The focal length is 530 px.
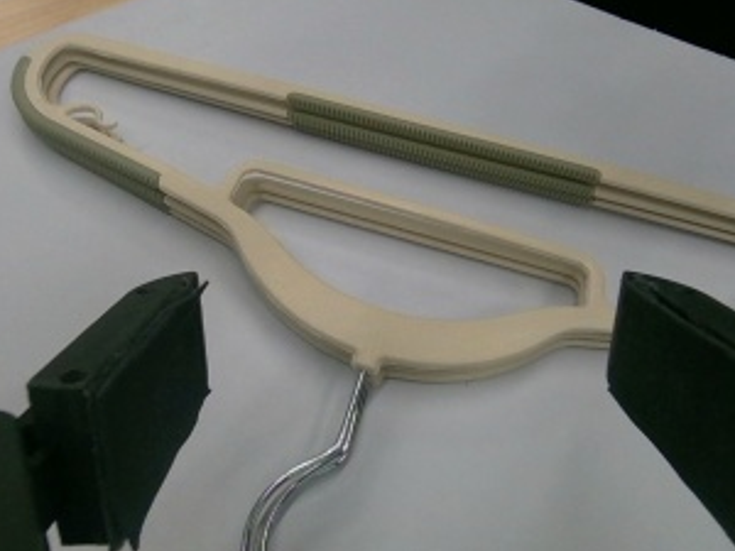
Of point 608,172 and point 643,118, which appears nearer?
point 608,172

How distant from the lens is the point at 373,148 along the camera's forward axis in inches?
10.35

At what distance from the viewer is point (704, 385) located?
0.259ft

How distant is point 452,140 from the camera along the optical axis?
0.255 meters

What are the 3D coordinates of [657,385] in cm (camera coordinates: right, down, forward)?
(4.8, 1.8, 8.8)

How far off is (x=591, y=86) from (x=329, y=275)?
0.724 ft

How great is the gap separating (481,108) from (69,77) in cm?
22.2

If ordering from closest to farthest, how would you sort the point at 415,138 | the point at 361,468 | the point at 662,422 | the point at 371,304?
the point at 662,422
the point at 361,468
the point at 371,304
the point at 415,138

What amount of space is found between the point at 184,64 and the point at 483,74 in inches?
6.81

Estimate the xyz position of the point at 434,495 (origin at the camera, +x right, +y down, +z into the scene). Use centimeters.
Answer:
(2.1, 6.9, 16.7)

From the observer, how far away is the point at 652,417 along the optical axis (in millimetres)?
90

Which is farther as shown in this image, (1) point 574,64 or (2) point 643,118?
(1) point 574,64

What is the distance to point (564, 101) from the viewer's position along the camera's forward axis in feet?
1.026

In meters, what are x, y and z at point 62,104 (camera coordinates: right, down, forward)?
(-0.153, -0.086, 0.260)

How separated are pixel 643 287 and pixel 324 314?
12.1 centimetres

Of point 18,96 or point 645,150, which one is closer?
point 18,96

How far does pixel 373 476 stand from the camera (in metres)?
0.169

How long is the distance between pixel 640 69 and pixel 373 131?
0.205 meters

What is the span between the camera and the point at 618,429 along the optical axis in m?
0.188

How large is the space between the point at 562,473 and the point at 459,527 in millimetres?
40

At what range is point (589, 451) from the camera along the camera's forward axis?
0.182 m

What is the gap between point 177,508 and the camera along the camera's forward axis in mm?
156

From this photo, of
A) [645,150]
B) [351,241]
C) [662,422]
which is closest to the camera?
[662,422]
